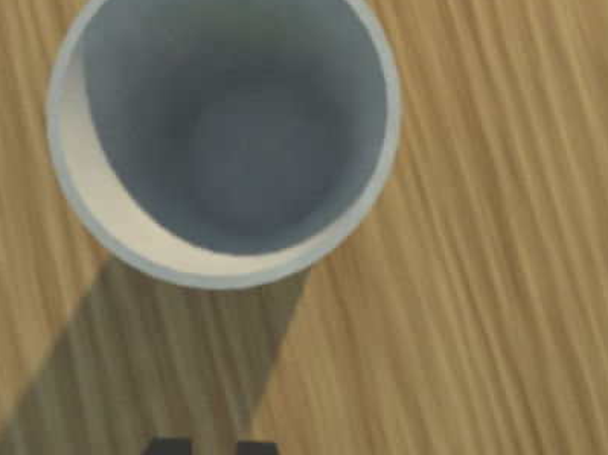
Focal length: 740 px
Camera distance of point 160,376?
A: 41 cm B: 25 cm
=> B
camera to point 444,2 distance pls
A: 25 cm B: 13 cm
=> A
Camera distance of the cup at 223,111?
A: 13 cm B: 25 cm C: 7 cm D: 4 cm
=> B
